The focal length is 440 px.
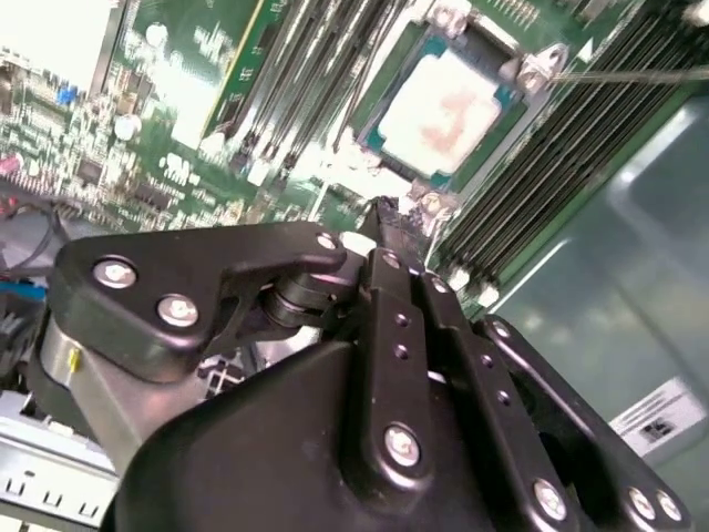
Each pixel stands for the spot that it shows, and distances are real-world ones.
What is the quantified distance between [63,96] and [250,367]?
0.153m

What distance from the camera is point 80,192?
0.225m

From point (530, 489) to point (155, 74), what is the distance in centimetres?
20.8

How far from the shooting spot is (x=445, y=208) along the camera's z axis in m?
0.222

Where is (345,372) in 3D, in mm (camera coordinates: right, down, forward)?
(-1, 20, 81)

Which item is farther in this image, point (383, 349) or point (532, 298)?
point (532, 298)

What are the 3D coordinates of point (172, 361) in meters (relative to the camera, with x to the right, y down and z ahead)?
(-0.027, 0.015, 0.067)

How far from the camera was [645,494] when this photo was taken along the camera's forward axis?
0.082 metres

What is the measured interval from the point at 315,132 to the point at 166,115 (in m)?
0.070

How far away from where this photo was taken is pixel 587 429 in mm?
95

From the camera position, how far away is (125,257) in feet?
0.241

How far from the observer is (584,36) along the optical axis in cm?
18.1

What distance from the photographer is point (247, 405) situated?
6.5 centimetres

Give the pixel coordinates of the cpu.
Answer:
(449,111)

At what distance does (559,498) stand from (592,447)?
0.032 metres

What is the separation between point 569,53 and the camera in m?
0.185

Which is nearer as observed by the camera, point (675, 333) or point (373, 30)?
point (675, 333)

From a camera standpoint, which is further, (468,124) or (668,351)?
(468,124)
